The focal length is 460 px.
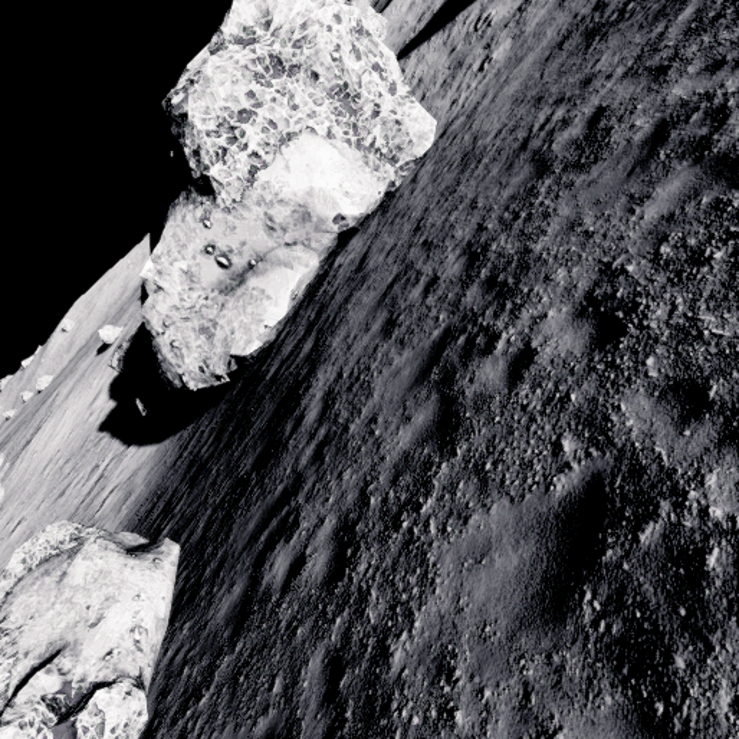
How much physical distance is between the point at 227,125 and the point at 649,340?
533 inches

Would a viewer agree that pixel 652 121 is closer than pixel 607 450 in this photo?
No

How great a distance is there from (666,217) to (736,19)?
4.39 m

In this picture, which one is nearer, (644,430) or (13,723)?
(644,430)

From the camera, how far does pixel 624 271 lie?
5277 millimetres

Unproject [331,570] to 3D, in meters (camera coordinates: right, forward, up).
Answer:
(-0.49, 5.73, -2.53)

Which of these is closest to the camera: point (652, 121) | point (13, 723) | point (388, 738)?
point (388, 738)

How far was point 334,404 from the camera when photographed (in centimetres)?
922

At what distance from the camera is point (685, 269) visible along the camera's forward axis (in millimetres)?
4640

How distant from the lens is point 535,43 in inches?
587

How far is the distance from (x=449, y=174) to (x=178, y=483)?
13406 millimetres

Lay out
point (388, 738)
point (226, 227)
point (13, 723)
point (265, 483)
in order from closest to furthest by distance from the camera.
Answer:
point (388, 738), point (13, 723), point (265, 483), point (226, 227)

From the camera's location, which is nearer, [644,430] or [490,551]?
[644,430]

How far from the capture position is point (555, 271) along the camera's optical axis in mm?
6295

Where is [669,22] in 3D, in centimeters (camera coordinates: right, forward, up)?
(551, 879, 639)

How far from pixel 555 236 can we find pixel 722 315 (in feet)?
10.7

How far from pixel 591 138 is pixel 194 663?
10666 millimetres

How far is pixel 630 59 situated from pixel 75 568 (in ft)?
47.0

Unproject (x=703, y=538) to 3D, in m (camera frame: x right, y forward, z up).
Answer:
(2.14, 2.99, -1.09)

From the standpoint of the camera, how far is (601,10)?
12.3 m

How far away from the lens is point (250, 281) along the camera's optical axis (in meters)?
15.9

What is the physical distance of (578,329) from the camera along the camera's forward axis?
17.1 feet

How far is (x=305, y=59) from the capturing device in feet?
45.4
